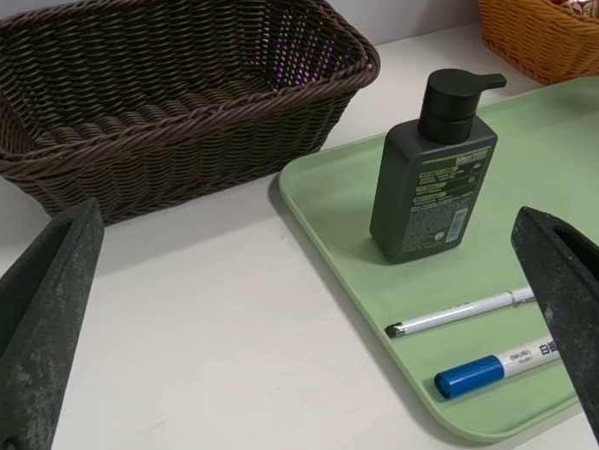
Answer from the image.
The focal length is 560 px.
Q: If the picture were mirrored top-to-bottom, would the dark pump bottle at (438, 147) then sit nearer the bottom edge than the blue cap at (481, 373)? Return JSON.
A: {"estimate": "yes"}
Q: Calling sorted(objects, key=lambda o: o.y) on pixel coordinates with y pointing down, which is first, the blue cap at (481, 373) or the dark pump bottle at (438, 147)? Return JSON.
A: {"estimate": "the dark pump bottle"}
Q: If a spotlight crossed the photo starting at the left edge, would it light the dark pump bottle at (438, 147) after or before lighting the centre? Return JSON.
A: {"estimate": "after"}
